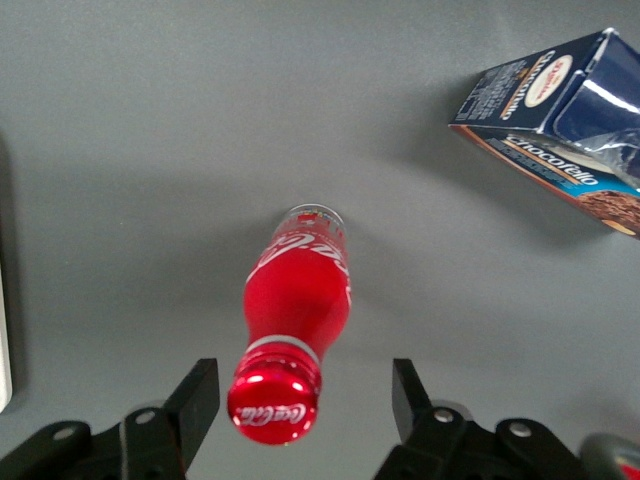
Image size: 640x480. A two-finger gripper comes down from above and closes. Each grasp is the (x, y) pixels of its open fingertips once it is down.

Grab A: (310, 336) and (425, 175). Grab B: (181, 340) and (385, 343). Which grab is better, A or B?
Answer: B

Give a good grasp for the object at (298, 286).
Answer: [[215, 329], [354, 350]]

